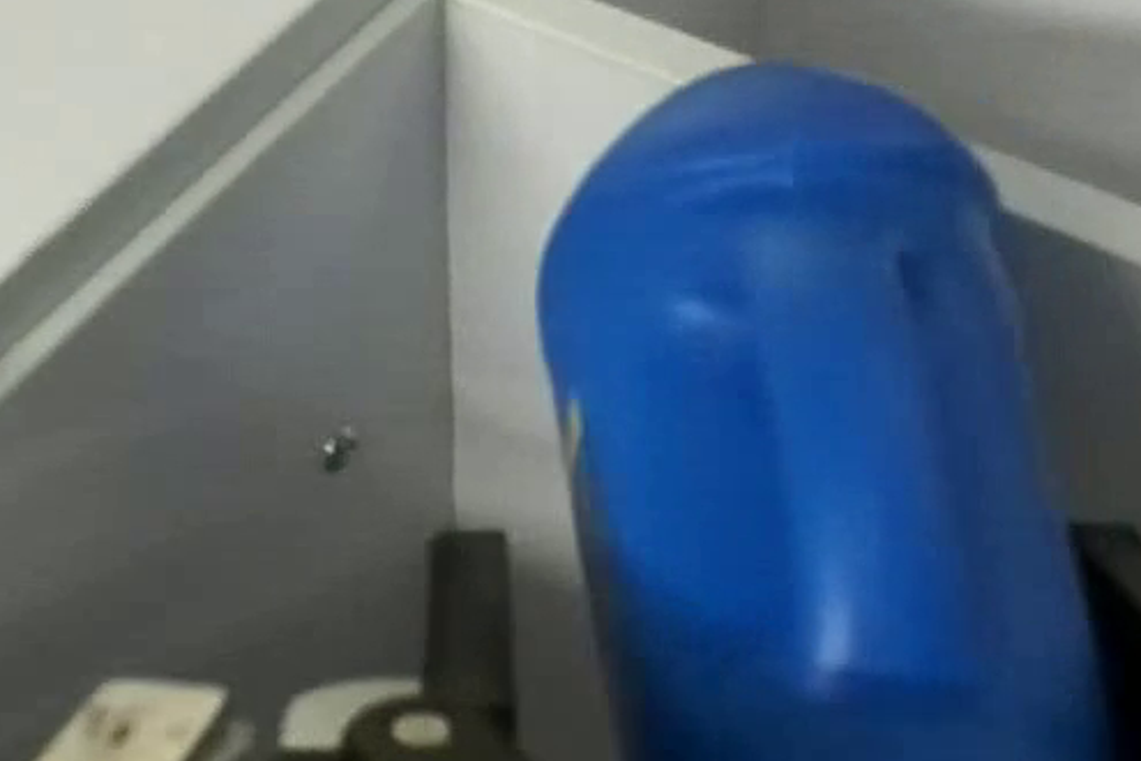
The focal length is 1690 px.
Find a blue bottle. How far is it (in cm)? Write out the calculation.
Position in the image: (851, 669)
Endpoints: (592, 596), (1052, 500)
Apparent span = √((1052 - 592)² + (596 - 500)²) = 470 px
Actual span ≈ 4.4 cm
Distance from the camera = focal length × actual span / apparent span = 1690 × 4.4 / 470 = 15.8 cm
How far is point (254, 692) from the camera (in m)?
0.27
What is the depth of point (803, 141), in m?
0.17
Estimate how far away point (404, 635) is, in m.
0.31
